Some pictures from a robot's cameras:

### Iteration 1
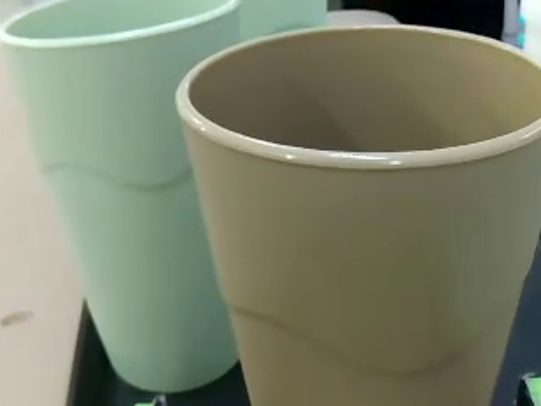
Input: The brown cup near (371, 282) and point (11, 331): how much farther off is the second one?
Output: ~7.9 inches
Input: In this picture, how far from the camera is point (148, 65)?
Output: ~7.4 inches
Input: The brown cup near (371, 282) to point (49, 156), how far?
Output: ~5.3 inches

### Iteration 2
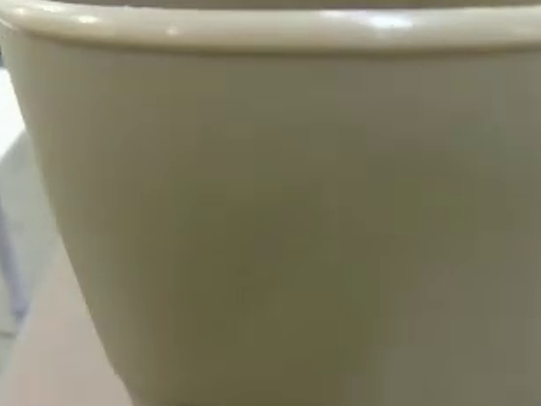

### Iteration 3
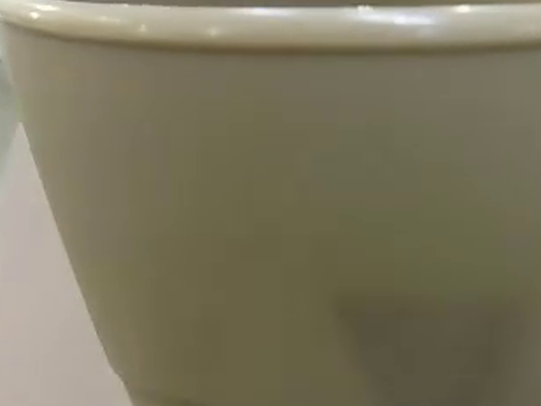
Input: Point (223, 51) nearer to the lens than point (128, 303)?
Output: yep

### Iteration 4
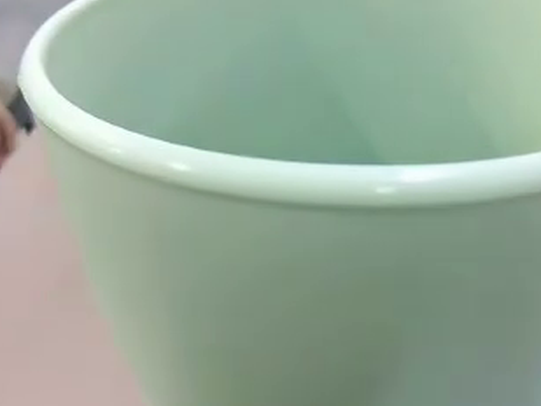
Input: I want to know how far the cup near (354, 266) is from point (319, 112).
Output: ~2.9 inches
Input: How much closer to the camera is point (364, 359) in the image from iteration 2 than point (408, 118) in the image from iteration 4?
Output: 2.3 inches
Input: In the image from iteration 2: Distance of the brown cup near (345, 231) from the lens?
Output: ~2.0 inches
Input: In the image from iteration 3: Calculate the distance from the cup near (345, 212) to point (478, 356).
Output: ~1.0 inches
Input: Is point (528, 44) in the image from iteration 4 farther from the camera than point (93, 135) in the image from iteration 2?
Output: yep
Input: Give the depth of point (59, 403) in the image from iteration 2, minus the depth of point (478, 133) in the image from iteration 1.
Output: 16.4 inches
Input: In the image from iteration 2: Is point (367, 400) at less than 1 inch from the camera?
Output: nope
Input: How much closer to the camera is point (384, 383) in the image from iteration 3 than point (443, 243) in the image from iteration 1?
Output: 1.9 inches
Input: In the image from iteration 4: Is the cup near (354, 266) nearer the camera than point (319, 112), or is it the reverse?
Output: the cup near (354, 266)
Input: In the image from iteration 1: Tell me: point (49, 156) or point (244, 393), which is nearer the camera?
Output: point (49, 156)
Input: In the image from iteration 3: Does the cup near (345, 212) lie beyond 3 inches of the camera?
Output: nope
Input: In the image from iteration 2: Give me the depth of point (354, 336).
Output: ~2.3 inches
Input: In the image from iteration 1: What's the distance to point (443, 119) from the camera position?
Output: ~6.7 inches
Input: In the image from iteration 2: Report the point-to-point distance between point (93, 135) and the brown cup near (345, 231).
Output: ~0.9 inches
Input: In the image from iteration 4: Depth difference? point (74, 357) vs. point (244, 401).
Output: ~9.2 inches
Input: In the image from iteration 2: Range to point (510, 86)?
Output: ~1.8 inches
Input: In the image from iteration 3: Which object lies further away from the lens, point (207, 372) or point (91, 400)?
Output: point (91, 400)
